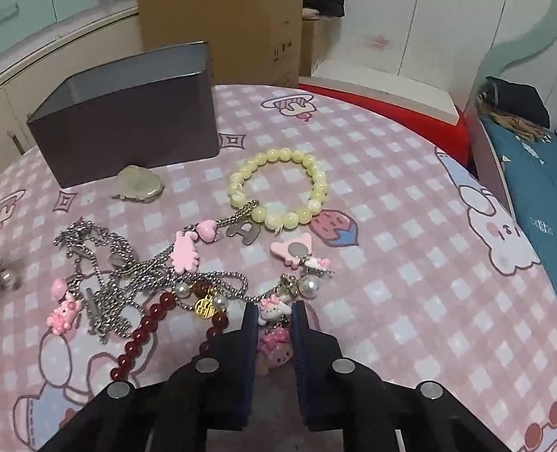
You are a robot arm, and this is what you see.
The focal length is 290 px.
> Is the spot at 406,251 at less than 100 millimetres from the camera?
No
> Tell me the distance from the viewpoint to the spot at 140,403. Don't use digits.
Sixty-two millimetres
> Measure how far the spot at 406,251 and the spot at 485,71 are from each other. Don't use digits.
One thousand four hundred millimetres
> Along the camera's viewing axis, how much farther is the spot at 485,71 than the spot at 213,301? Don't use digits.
Eight hundred sixteen millimetres
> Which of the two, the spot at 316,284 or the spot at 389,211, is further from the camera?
The spot at 389,211
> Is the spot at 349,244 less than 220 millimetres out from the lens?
Yes
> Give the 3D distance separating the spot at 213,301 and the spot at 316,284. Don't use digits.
Fifty millimetres
